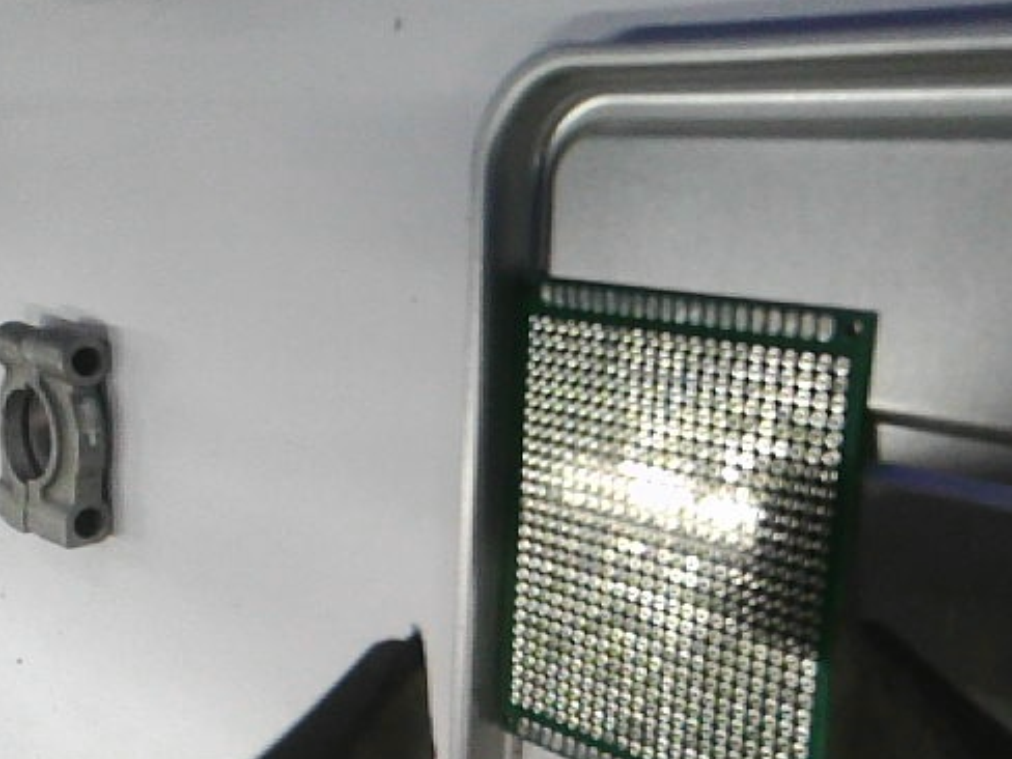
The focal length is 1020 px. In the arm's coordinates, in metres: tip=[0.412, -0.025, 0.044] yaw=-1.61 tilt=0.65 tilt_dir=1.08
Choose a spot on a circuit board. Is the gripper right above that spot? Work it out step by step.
Circuit board: at (677, 579)
Spot straight below the gripper: (774, 630)
Offset right in the picture ~ -0.016 m
Offset up in the picture ~ 0.005 m
Picture right, in the arm's axes = (cos(yaw), sin(yaw)) = (cos(-1.61), sin(-1.61)) = (-0.039, -0.999)
Picture up, in the arm's axes = (-sin(yaw), cos(yaw)) = (0.999, -0.039)
Move = offset right * picture right + offset up * picture up = -0.016 * (-0.039, -0.999) + 0.005 * (0.999, -0.039) = (0.006, 0.016) m
New position = tip + move = (0.412, -0.025) + (0.006, 0.016) = (0.418, -0.009) m
Length of the move = sqrt(0.006**2 + 0.016**2) = 0.017 m
Lined up (within 0.02 m)? 0.017 < 0.02, so yes
